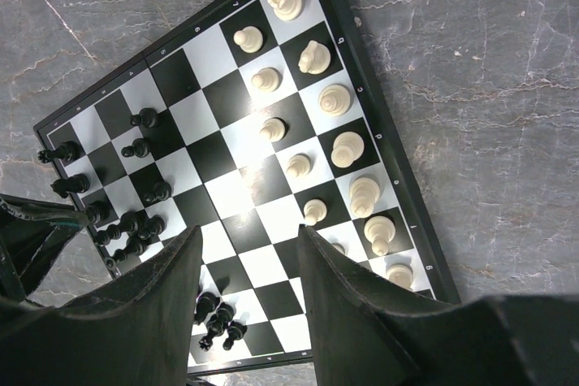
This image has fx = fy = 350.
Suppose the picture were reflected as in a mirror. Where would the black pawn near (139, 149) sit relative to the gripper, left or right? right
If the gripper pulled the black pawn sideways toward itself, which way would the black pawn slide, left or right, from the camera's view? right
